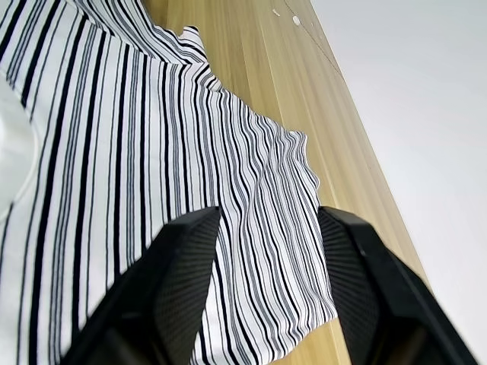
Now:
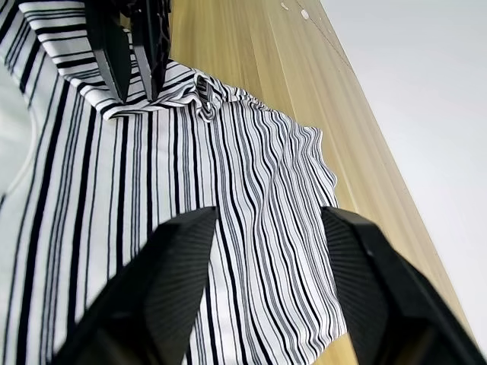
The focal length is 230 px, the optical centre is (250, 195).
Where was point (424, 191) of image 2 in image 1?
[404, 193]
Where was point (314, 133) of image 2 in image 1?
[299, 137]
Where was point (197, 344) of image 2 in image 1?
hidden
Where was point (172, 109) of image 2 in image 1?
[163, 117]
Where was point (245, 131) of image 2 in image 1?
[232, 137]
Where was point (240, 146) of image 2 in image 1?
[227, 151]
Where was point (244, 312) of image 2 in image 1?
[230, 305]
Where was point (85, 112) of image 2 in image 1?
[82, 124]
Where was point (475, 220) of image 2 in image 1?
[451, 222]
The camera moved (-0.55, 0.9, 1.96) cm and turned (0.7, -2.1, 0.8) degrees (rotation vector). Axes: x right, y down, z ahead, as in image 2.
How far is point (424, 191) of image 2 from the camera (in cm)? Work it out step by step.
In image 1: (404, 193)
Lens distortion: small
Without the rotation = (404, 193) rotated by (-0.7, 2.1, -0.8) degrees = (416, 194)
Parallax in x = 416 − 424 = -8 px, too small to triangulate
Depth ≈ 62.9 cm
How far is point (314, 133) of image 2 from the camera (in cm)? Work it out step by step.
In image 1: (299, 137)
Lens distortion: small
Without the rotation = (299, 137) rotated by (-0.7, 2.1, -0.8) degrees = (307, 139)
Parallax in x = 307 − 314 = -7 px, too small to triangulate
Depth ≈ 44.6 cm
